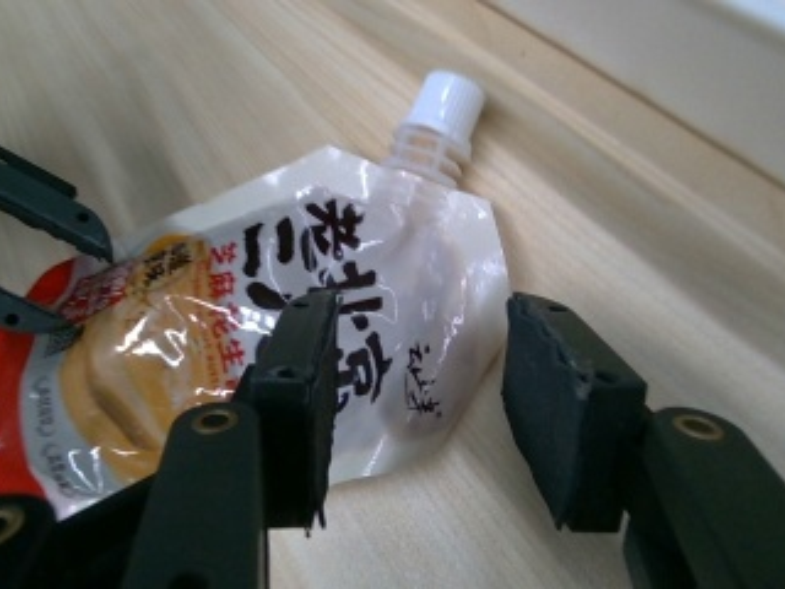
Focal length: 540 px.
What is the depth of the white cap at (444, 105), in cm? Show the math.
True span ≈ 1.7 cm
Opposite edges: (419, 93), (477, 121)
Apparent span = sqrt((477 - 419)^2 + (121 - 93)^2) = 64 px
Depth = focal length * true span / apparent span = 540 * 1.7 / 64 = 14.3 cm
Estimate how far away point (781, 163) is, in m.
0.103
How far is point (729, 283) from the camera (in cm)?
11.3
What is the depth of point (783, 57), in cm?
7.9
